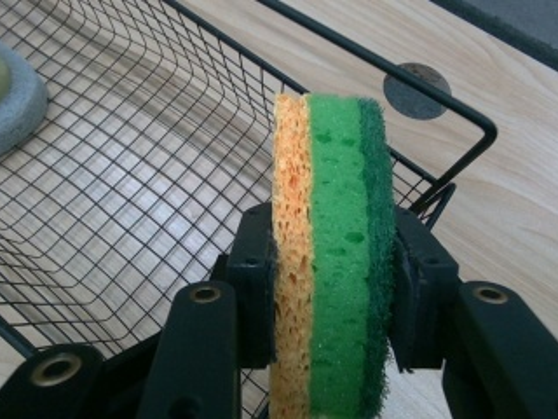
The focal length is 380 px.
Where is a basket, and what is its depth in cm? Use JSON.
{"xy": [75, 227], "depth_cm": 21.6}
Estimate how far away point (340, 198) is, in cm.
8.3
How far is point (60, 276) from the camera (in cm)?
20.6
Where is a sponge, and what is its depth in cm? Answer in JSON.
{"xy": [332, 198], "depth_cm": 8.3}
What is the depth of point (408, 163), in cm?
15.9
